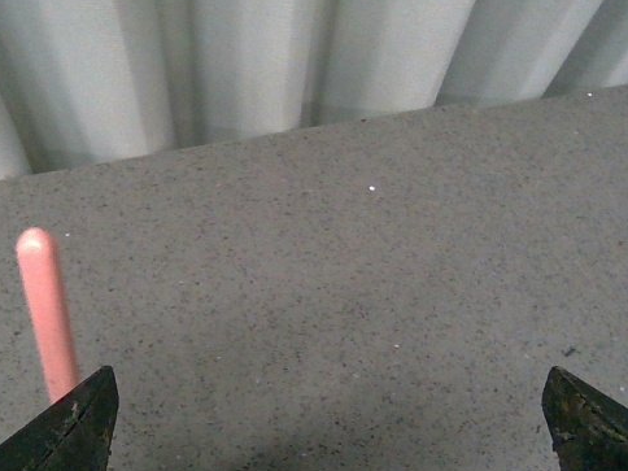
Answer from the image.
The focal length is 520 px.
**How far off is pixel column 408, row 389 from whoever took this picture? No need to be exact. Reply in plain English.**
The camera sees pixel column 408, row 389 at a depth of 12 in.

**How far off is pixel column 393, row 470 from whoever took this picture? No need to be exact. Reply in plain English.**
The camera sees pixel column 393, row 470 at a depth of 11 in.

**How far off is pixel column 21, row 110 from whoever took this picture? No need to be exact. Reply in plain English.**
The camera sees pixel column 21, row 110 at a depth of 15 in.

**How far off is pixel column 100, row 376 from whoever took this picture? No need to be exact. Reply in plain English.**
The camera sees pixel column 100, row 376 at a depth of 4 in.

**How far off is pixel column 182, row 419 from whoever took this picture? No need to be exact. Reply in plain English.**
The camera sees pixel column 182, row 419 at a depth of 11 in.

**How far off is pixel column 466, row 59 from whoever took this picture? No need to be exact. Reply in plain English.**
The camera sees pixel column 466, row 59 at a depth of 19 in.

